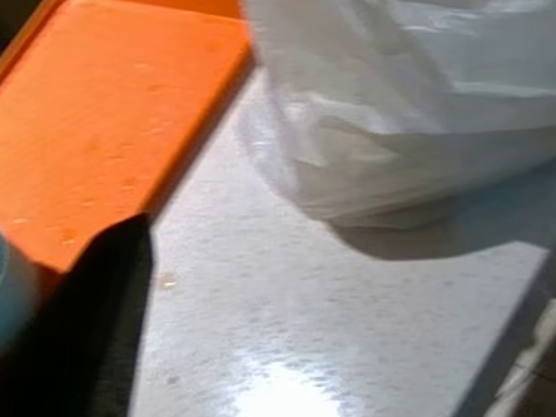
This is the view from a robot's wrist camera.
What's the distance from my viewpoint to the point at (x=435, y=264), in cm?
It's about 41.5 cm away.
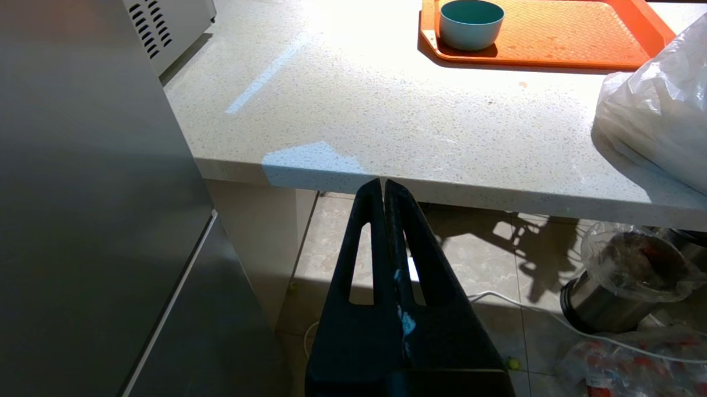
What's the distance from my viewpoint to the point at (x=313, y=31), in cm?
It's about 65.4 cm away.
